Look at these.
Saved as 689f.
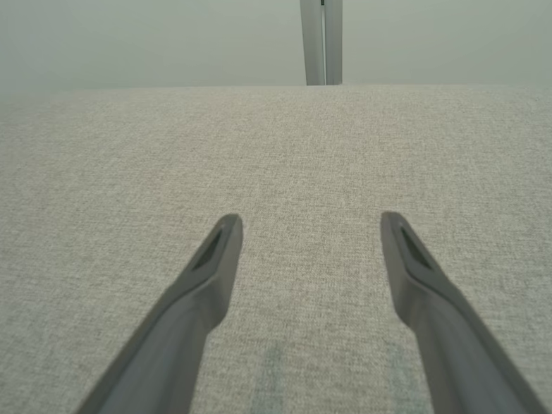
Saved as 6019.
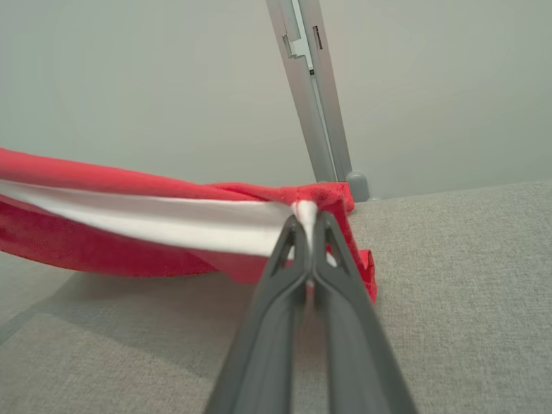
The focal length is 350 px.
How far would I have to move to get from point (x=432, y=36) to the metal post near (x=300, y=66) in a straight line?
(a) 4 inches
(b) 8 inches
(b) 8 inches
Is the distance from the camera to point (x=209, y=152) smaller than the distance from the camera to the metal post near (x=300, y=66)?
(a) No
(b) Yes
(a) No
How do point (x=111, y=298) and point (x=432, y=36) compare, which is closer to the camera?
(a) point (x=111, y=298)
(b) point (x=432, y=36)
(a) point (x=111, y=298)
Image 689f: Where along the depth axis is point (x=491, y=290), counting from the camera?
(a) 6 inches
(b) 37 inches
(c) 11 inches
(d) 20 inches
(a) 6 inches
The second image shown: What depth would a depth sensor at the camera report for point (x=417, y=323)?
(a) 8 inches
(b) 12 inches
(a) 8 inches
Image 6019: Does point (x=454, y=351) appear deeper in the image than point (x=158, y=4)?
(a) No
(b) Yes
(a) No
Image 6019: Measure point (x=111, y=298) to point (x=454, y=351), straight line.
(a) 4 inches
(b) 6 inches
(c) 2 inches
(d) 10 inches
(d) 10 inches
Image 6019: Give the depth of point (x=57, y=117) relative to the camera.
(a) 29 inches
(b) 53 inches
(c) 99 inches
(a) 29 inches
